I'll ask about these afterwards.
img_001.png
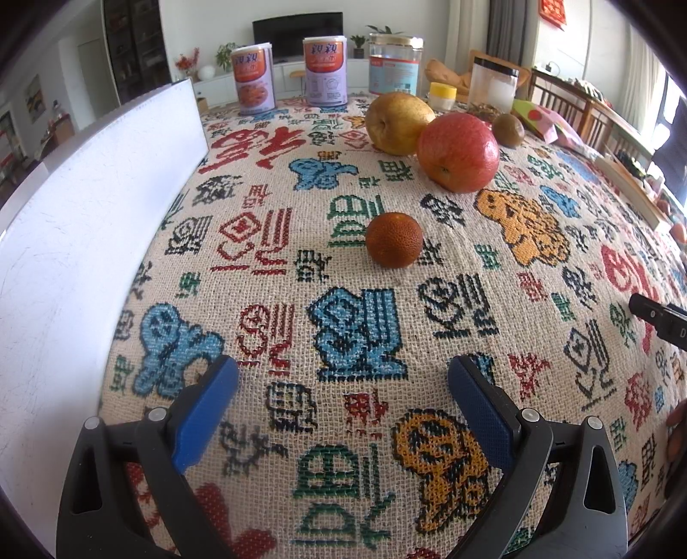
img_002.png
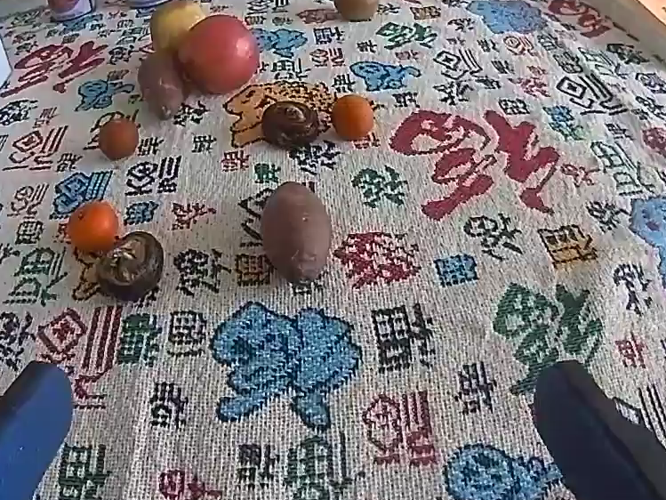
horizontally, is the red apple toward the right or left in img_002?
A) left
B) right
A
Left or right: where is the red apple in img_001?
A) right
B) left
A
